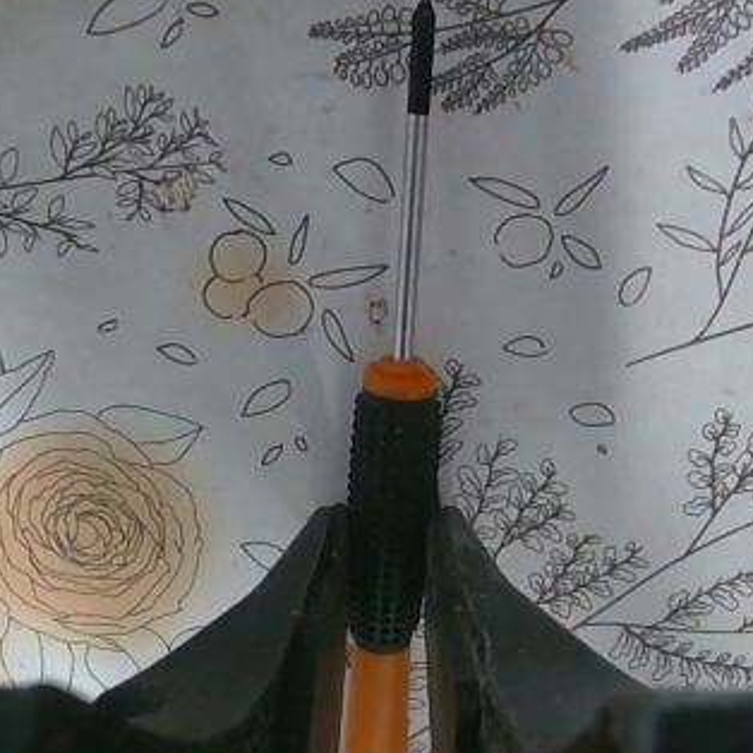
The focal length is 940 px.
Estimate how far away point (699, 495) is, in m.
0.149
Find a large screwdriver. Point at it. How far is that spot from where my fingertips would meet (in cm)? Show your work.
Where the fingertips would meet: at (387, 531), depth ≈ 14.9 cm
Large screwdriver: at (396, 420), depth ≈ 13.4 cm
Forward = object depth − fingertip depth = 13.4 − 14.9 = -1.5 cm
Right of the fingertips ≈ 0.1 cm
Down from the fingertips ≈ -1.8 cm
Distance = √(forward² + right² + down²) = √((-1.5)² + 0.1² + (-1.8)²) = 2.3 cm
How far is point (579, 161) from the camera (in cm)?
13.1
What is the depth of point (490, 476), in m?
0.149
